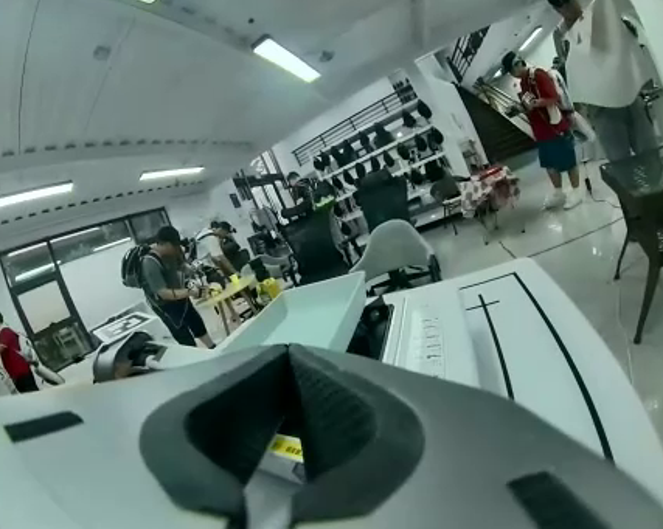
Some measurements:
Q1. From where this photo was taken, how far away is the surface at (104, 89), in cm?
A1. It's roughly 110.8 cm from the lens.

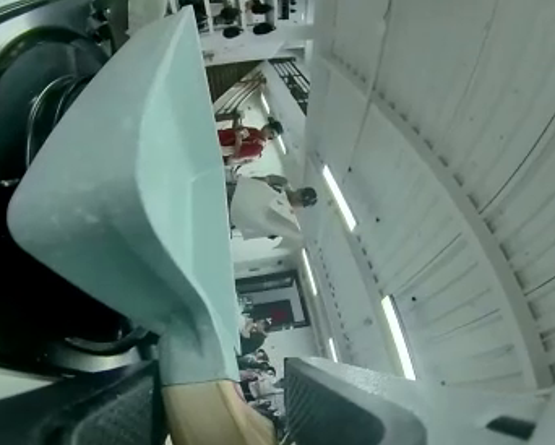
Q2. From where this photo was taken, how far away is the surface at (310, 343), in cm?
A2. It's roughly 456.0 cm from the lens.

